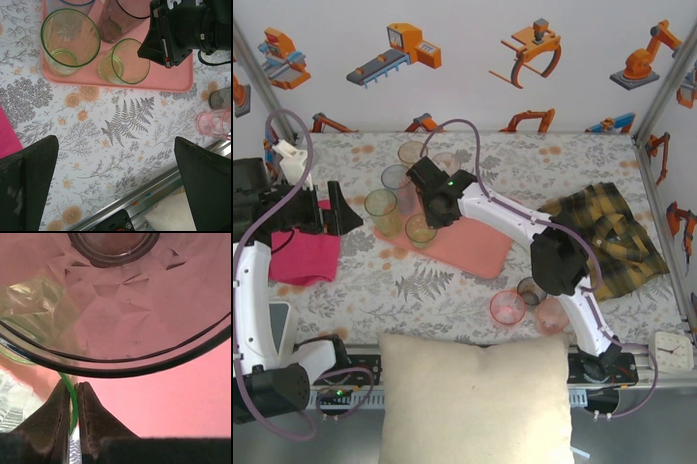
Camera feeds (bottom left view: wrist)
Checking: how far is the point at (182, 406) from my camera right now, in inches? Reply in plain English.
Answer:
In this image, the depth of the point at (182, 406) is roughly 9.4 in.
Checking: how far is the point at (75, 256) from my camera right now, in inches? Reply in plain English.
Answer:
In this image, the depth of the point at (75, 256) is roughly 7.2 in.
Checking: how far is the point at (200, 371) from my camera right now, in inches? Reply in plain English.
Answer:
In this image, the depth of the point at (200, 371) is roughly 8.9 in.
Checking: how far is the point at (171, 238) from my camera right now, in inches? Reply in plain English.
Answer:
In this image, the depth of the point at (171, 238) is roughly 7.4 in.
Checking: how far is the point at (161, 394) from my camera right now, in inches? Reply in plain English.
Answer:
In this image, the depth of the point at (161, 394) is roughly 9.2 in.
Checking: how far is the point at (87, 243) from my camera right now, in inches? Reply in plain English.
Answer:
In this image, the depth of the point at (87, 243) is roughly 7.5 in.
